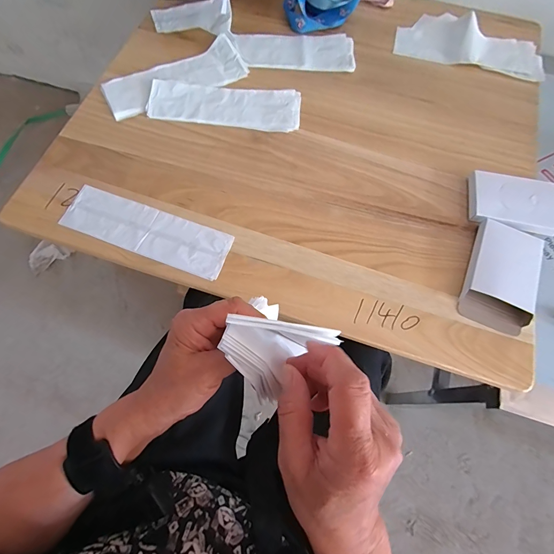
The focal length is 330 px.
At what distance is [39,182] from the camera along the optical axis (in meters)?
0.486

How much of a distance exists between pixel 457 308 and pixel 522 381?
0.116 metres

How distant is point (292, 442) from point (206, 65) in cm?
65.6

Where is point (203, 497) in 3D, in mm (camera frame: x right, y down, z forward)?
(-69, 206, 297)

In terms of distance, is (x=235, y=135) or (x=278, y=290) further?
(x=235, y=135)

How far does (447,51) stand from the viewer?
2.192 feet

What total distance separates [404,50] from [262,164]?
1.297 ft

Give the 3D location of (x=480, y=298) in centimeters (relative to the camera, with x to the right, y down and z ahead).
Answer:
(27.6, 3.1, 46.6)

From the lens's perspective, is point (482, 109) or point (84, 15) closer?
point (482, 109)

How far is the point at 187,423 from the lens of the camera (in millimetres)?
365

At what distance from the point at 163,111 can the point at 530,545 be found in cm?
123.5

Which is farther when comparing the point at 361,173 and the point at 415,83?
the point at 415,83

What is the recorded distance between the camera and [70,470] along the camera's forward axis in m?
0.233

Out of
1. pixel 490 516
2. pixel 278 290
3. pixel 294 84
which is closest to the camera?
pixel 278 290

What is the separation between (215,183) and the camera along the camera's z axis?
0.510 meters

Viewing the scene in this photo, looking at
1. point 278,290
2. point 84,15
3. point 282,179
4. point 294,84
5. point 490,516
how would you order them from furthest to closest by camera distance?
point 84,15
point 490,516
point 294,84
point 282,179
point 278,290

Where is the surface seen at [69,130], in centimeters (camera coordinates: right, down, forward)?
(-34.8, -24.5, 54.1)

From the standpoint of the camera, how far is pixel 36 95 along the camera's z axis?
119.5 centimetres

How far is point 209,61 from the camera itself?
0.611 metres

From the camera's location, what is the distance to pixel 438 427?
2.956 ft

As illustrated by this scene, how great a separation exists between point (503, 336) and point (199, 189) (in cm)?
47.5

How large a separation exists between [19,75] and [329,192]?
1.392 m

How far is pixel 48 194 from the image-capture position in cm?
48.1
